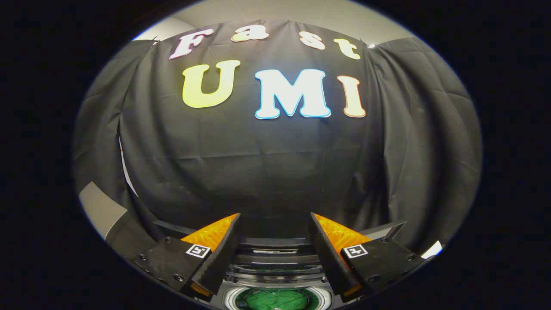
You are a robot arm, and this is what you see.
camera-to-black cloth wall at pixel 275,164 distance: 26.7 inches
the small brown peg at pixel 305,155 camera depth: not found
